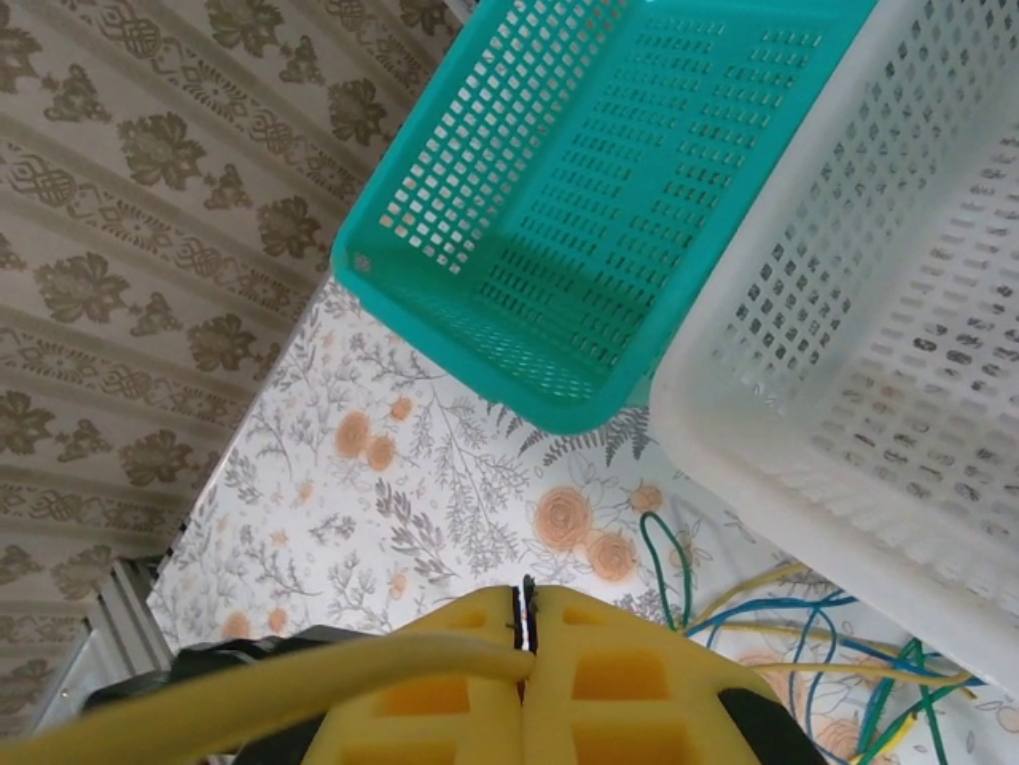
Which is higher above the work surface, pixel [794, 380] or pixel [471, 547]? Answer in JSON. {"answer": "pixel [794, 380]"}
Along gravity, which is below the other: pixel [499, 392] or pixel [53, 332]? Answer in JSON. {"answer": "pixel [499, 392]"}
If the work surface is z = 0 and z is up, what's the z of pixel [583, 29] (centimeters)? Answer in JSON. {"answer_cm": 3.7}
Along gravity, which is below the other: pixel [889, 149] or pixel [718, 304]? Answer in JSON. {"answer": "pixel [889, 149]"}
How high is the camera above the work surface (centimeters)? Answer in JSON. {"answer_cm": 35.4}
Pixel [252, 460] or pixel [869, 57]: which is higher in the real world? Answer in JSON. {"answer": "pixel [869, 57]"}
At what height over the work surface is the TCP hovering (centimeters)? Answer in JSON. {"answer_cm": 26.9}
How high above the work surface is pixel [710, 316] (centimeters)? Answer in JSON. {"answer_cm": 10.4}
